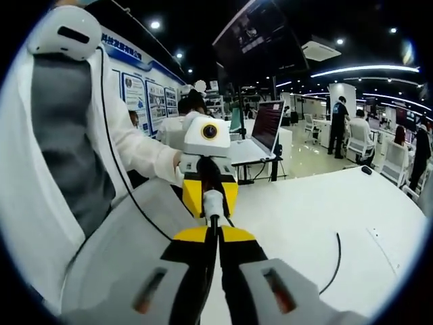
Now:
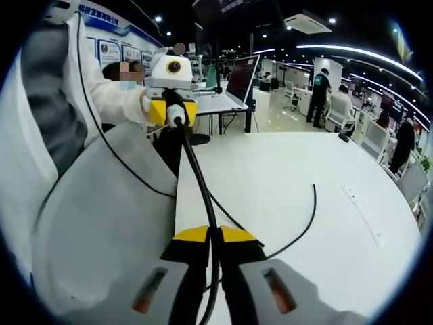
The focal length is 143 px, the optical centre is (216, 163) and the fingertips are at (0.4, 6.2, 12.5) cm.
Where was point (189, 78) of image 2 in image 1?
[226, 143]
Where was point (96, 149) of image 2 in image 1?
[125, 210]
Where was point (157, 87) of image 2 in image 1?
[191, 154]
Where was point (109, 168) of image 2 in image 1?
[139, 230]
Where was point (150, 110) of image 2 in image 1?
[183, 189]
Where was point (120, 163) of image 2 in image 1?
[151, 224]
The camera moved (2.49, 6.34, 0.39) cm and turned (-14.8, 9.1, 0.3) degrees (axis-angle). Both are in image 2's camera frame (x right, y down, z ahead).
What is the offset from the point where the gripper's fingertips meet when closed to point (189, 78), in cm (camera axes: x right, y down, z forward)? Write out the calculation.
Match in image 1: (226, 143)
Lens distortion: too large to triangulate
Depth by eye ≈ 22.8 cm
Right of the camera ≈ -4.9 cm
Down from the camera ≈ -15.8 cm
Offset = (right, down, depth) - fingertips = (-4.9, -15.8, 22.8) - (0.4, 6.2, 12.5) = (-5.3, -22.0, 10.3) cm
If I closed now, would that point be between the fingertips? no
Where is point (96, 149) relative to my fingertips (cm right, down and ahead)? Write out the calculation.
Match in image 1: (125, 210)
Lens distortion: too large to triangulate
Depth by eye ≈ 20.6 cm
Right of the camera ≈ -23.5 cm
Down from the camera ≈ -2.7 cm
Offset = (right, down, depth) - fingertips = (-23.5, -2.7, 20.6) - (0.4, 6.2, 12.5) = (-23.9, -8.9, 8.1) cm
If I closed now, would that point be between the fingertips? no
